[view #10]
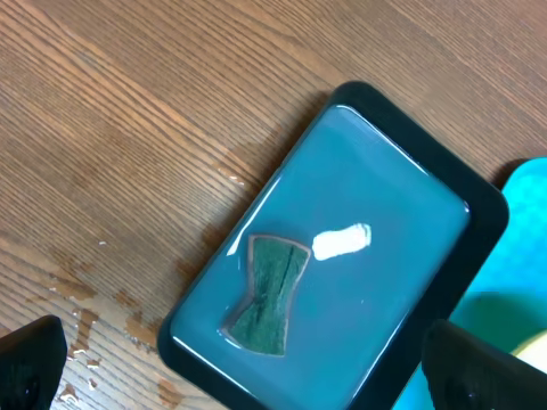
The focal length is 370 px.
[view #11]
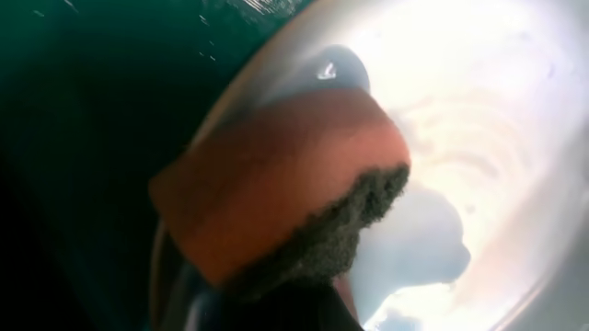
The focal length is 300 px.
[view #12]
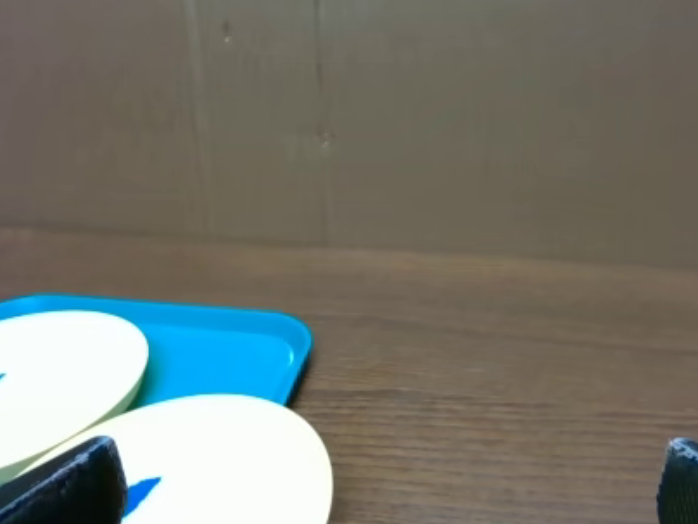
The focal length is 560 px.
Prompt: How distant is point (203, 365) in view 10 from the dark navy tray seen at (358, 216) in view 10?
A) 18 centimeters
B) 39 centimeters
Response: A)

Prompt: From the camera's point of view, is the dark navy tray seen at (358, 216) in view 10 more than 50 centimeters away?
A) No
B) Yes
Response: A)

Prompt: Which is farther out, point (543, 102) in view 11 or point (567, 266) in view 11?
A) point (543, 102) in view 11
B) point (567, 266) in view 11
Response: B)

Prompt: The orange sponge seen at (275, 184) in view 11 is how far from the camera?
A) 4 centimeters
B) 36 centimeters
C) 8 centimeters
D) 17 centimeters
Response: C)

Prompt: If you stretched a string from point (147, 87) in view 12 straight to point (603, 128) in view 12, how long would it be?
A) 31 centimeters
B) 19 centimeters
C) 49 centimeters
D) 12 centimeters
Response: C)

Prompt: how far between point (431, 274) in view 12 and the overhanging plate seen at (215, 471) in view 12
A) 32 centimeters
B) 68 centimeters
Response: A)

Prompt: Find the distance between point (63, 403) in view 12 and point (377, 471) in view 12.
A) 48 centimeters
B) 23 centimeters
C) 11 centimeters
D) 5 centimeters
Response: B)

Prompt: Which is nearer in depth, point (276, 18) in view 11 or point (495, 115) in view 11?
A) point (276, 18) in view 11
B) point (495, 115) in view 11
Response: A)

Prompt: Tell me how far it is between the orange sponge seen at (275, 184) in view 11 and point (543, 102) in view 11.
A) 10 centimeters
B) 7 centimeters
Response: A)

